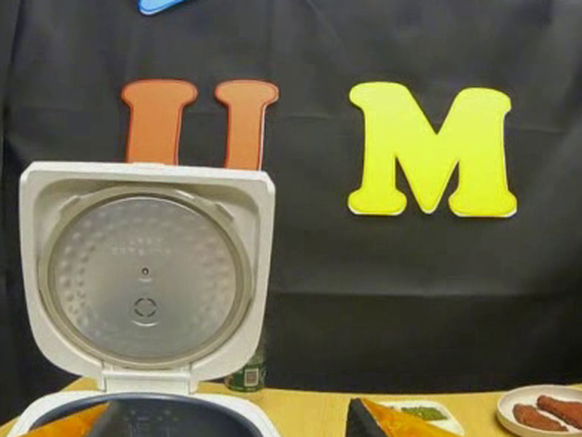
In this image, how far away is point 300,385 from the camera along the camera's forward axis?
2.805 feet

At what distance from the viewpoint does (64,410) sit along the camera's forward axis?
0.362 meters

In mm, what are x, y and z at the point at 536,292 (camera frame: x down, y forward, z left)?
(167, 836, -487)

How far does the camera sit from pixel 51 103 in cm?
85.6

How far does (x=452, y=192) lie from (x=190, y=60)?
59.0cm

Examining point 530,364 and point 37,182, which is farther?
point 530,364

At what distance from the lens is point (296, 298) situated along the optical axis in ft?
2.823

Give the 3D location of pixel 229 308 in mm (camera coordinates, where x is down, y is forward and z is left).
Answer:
(99, 449, 59)

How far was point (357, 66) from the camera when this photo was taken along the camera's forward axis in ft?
2.862

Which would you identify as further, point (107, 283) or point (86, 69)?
point (86, 69)

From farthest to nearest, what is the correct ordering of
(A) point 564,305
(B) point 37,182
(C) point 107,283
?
(A) point 564,305 → (C) point 107,283 → (B) point 37,182

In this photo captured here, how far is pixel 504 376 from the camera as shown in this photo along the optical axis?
0.837 metres

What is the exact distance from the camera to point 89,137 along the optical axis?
2.829 ft

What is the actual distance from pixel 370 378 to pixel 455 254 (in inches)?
12.21

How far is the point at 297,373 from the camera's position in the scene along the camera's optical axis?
85.5 centimetres

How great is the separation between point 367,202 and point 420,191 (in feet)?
0.347

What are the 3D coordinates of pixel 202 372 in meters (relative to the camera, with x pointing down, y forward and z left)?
(0.180, 0.456, 0.088)

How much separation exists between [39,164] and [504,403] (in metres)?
0.739

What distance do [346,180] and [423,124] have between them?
19.6 cm

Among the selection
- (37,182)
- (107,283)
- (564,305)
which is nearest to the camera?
(37,182)

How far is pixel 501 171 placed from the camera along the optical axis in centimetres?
85.9

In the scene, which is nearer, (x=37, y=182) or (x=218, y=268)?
(x=37, y=182)

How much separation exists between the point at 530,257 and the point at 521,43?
50.2cm
